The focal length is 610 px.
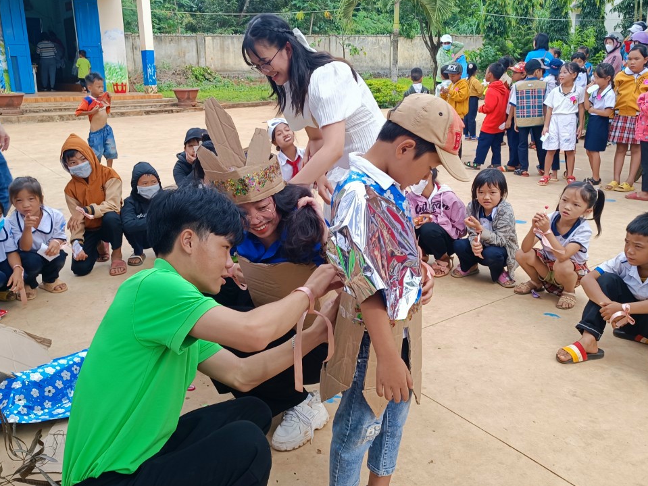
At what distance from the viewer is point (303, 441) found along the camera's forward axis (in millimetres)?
2681

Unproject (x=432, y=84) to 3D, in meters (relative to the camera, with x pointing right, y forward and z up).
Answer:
(3.57, 20.11, 5.22)

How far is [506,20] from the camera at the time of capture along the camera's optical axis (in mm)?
19613

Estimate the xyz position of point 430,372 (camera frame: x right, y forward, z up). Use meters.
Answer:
(0.56, 3.25, -0.69)

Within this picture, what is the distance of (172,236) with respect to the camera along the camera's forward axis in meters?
1.79

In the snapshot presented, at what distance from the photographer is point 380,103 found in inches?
649

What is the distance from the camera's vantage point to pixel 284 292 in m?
2.76

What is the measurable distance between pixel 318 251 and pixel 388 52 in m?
21.8

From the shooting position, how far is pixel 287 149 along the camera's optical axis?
4.37m

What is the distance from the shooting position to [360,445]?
6.69 ft

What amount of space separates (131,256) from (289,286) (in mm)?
2851

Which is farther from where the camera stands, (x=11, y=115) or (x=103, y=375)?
(x=11, y=115)

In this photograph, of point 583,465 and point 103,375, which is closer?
point 103,375

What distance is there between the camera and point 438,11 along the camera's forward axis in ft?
50.0

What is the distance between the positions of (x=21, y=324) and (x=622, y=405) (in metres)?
3.52

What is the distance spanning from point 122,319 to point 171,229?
11.3 inches

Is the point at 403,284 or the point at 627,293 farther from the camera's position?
the point at 627,293

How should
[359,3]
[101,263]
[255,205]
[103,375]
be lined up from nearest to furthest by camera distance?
1. [103,375]
2. [255,205]
3. [101,263]
4. [359,3]

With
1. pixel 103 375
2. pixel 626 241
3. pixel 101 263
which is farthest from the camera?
pixel 101 263

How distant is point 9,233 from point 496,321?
325cm

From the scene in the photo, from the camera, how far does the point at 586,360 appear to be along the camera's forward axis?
334 centimetres

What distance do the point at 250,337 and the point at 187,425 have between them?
0.52 meters

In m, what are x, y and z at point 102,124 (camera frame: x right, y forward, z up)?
(-2.37, 6.54, 1.26)
